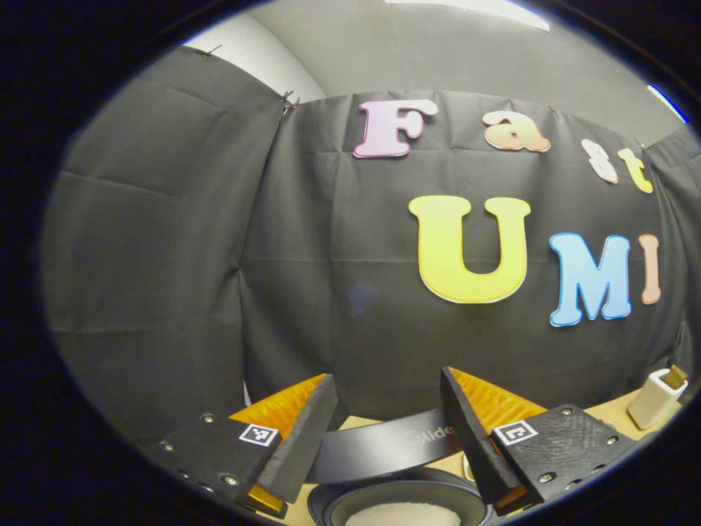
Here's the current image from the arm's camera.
Query: Who is nearer to the camera, pixel (395, 339) or pixel (253, 124)? Tell me briefly.
Result: Of the two, pixel (395, 339) and pixel (253, 124), the one nearest the camera is pixel (395, 339).
Query: Quick sanity check: pixel (215, 344) more than 30 cm out from the camera?
Result: Yes.
Query: Give me the depth of pixel (514, 387). Give it in cm. Round it. Tell me briefly.
Result: Pixel (514, 387) is at a depth of 46 cm.
